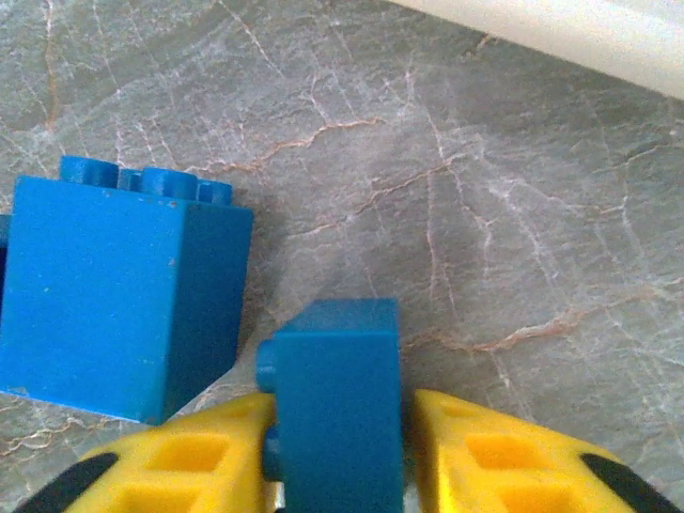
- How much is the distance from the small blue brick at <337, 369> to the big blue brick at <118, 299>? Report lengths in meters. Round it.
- 0.04 meters
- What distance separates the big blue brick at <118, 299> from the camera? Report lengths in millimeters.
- 68 millimeters
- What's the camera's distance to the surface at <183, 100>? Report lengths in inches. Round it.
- 4 inches
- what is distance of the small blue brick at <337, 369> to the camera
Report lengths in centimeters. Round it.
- 7 centimeters
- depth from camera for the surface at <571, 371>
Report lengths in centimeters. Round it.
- 9 centimeters
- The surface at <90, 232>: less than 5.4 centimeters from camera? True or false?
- false
